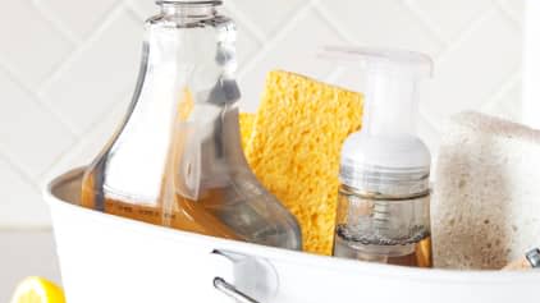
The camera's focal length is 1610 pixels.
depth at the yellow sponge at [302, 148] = 90.1 centimeters
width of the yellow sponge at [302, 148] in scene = 6.6 centimeters
